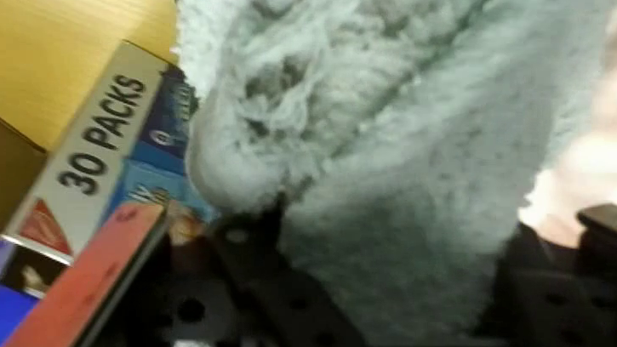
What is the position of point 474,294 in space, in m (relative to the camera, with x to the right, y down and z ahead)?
(0.030, 0.022, 0.119)

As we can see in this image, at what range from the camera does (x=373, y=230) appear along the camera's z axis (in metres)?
0.117

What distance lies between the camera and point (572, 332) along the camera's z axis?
9.5 centimetres

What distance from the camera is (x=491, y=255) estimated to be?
120 millimetres

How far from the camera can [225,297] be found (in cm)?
11.4

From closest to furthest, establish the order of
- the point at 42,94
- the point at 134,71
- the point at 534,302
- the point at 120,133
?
the point at 534,302 < the point at 120,133 < the point at 134,71 < the point at 42,94

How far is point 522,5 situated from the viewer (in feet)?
0.350

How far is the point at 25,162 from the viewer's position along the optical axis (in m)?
0.513

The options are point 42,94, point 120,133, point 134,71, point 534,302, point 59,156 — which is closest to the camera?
point 534,302

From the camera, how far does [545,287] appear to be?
0.106m

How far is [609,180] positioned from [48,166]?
0.955 ft

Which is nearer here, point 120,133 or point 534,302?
point 534,302

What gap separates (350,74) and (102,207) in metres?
0.271

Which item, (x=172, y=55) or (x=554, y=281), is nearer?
(x=554, y=281)

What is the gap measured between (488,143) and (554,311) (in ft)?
0.100

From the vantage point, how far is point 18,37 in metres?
0.472

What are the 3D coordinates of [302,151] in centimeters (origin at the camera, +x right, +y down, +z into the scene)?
(-0.1, -0.4, 11.9)

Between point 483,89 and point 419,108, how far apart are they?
1.1 cm

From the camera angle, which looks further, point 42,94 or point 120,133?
point 42,94

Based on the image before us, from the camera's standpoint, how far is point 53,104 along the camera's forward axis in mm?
506

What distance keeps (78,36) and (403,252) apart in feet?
1.386

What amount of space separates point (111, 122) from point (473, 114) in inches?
13.24

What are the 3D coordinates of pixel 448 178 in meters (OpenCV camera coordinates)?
(0.025, 0.001, 0.114)
